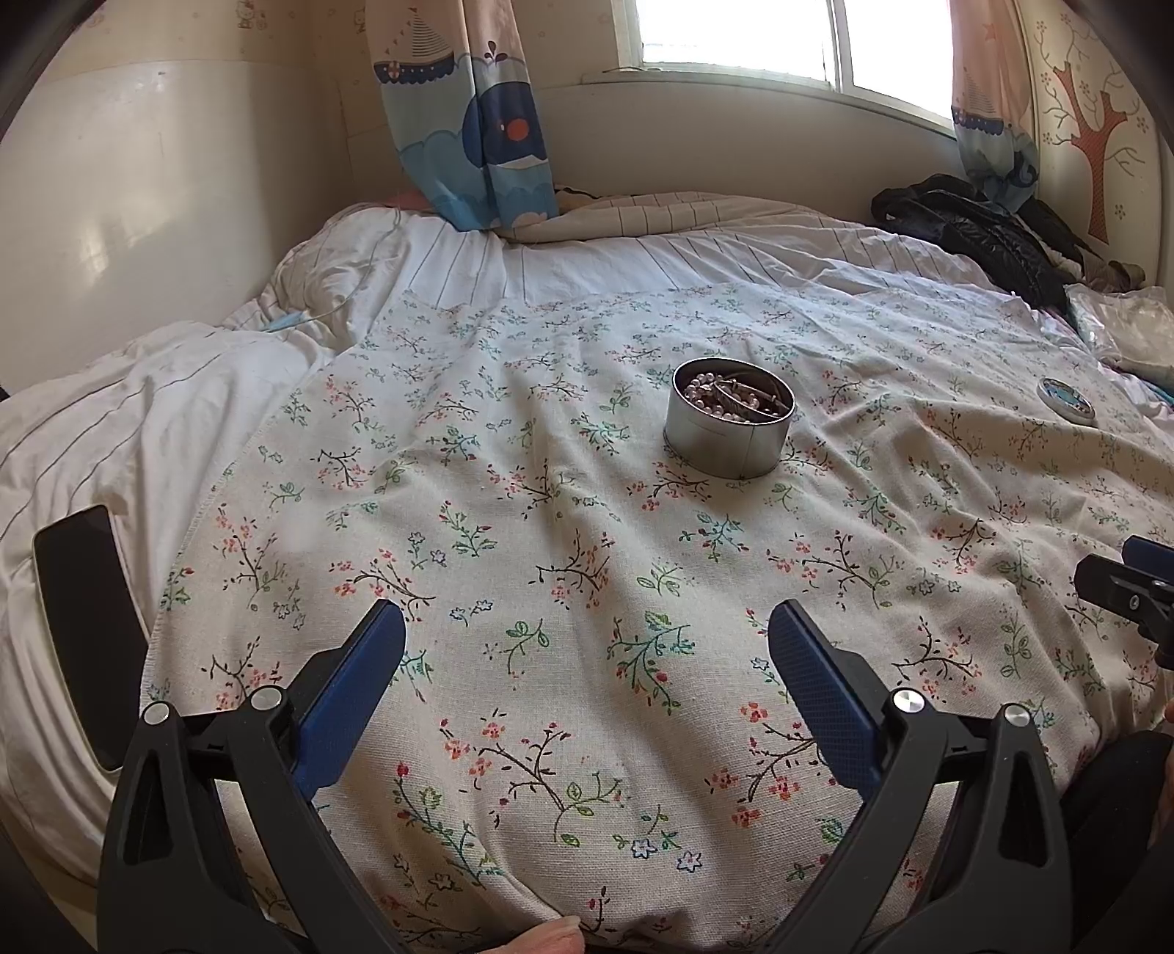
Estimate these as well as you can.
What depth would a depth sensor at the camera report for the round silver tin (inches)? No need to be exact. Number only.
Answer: 12
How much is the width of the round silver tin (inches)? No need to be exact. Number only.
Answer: 4
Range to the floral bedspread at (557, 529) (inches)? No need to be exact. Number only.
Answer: 11
